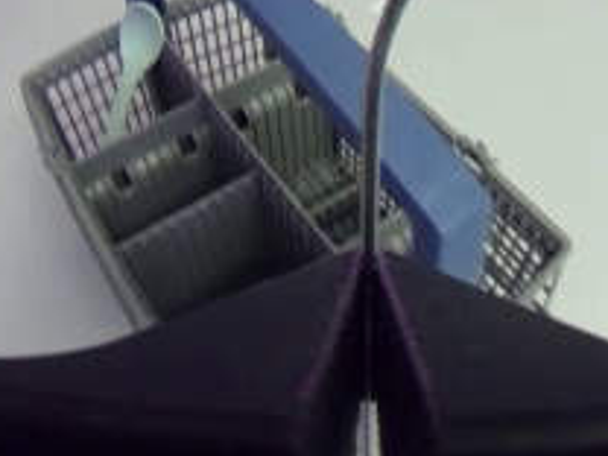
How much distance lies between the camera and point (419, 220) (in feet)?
0.50

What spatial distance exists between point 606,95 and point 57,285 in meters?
0.39

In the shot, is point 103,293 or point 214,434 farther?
point 103,293

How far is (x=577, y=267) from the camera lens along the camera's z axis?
0.37 meters

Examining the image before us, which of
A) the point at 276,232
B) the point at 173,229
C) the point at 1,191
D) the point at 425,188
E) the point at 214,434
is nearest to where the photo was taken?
the point at 214,434

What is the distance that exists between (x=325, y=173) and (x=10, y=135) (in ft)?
0.76

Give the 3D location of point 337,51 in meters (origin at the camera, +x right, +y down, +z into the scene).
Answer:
(0.008, -0.045, 0.165)

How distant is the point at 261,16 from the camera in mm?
171

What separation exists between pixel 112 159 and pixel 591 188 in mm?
288

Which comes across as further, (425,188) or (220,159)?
(220,159)

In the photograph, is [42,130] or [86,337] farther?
[86,337]

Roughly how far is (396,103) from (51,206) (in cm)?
30.7

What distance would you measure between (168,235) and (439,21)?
1.010ft

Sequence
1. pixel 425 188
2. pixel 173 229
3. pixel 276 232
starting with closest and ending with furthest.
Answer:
pixel 425 188
pixel 173 229
pixel 276 232

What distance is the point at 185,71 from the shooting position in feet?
0.98

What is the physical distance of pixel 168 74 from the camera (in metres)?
0.33

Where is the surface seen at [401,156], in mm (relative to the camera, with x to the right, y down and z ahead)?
(23, -17, 153)

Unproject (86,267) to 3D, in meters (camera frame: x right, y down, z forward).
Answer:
(-0.128, 0.027, 0.380)

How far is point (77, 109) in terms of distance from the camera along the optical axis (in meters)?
0.33

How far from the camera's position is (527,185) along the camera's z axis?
40.0cm

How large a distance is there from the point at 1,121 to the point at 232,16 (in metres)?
0.21

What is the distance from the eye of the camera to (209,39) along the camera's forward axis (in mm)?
353

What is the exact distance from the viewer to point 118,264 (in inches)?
9.72
